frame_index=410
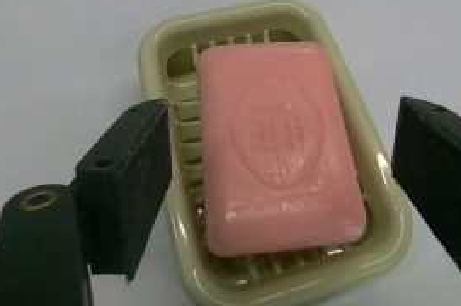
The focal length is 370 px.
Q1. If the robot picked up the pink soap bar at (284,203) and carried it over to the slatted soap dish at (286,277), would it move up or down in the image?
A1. down

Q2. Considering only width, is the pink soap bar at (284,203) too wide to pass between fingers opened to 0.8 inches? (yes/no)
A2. yes

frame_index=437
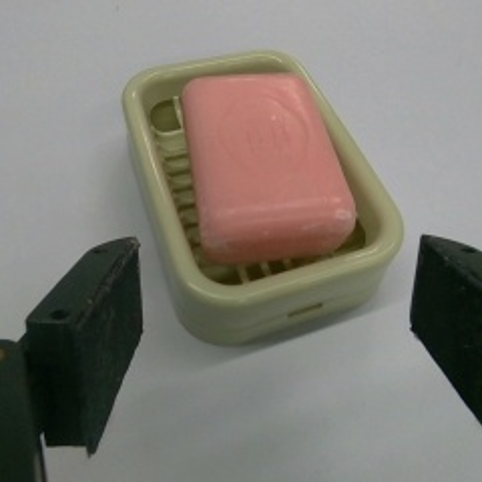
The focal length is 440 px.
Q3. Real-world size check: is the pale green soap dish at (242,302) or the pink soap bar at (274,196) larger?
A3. the pale green soap dish

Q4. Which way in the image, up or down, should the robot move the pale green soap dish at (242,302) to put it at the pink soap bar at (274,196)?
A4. up

